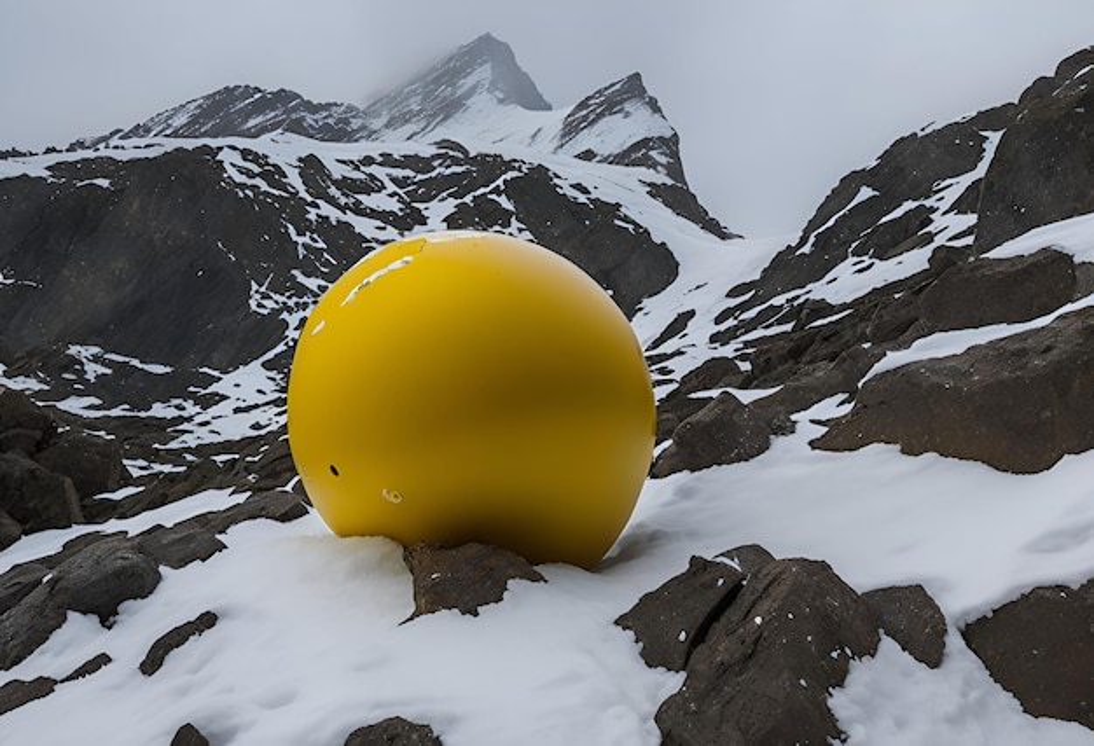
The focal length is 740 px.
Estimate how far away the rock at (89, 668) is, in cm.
566.4
